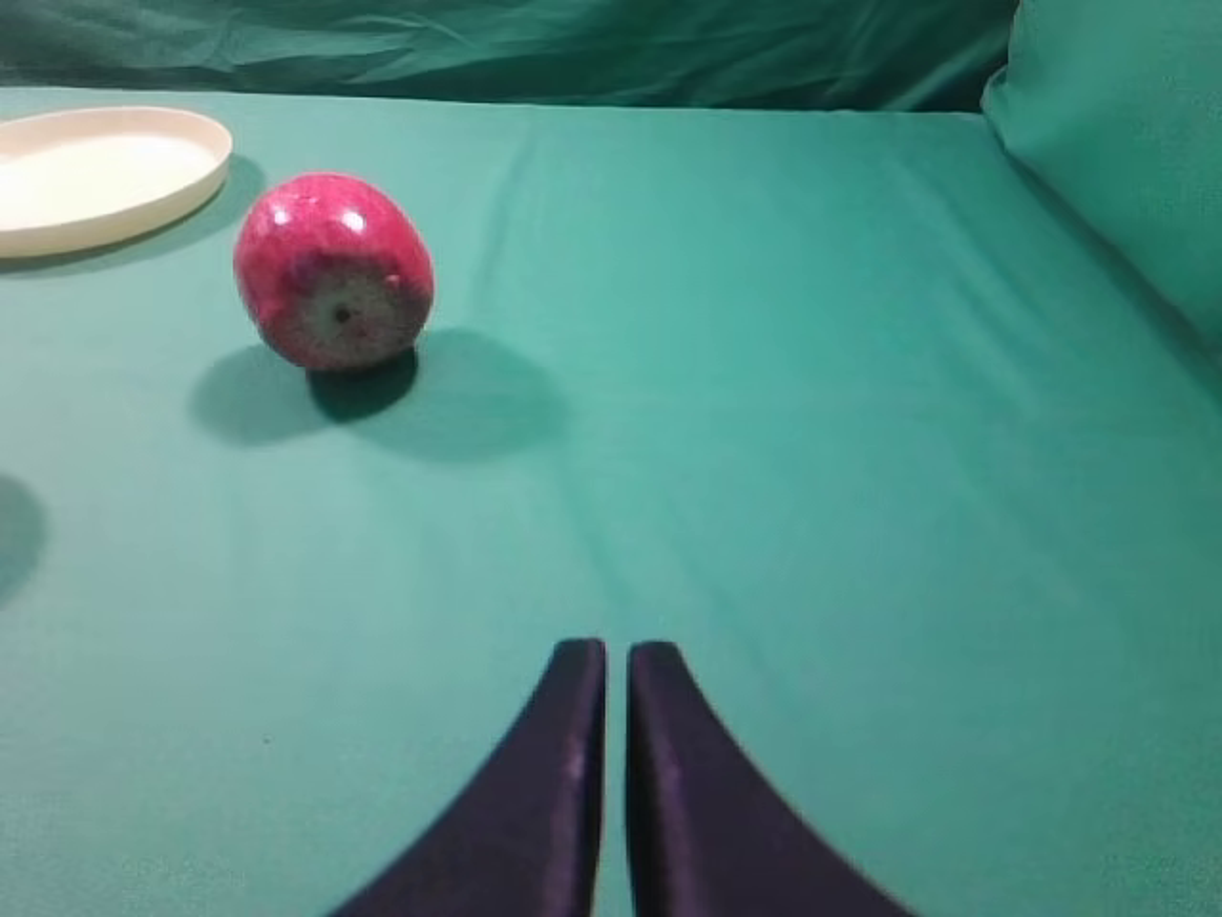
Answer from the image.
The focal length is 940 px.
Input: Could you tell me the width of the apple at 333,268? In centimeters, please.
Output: around 7.2 cm
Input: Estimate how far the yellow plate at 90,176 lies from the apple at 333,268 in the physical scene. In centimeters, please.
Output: around 31.3 cm
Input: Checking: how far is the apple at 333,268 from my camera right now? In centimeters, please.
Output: around 36.1 cm
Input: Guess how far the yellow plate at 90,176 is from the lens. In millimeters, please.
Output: around 576 mm
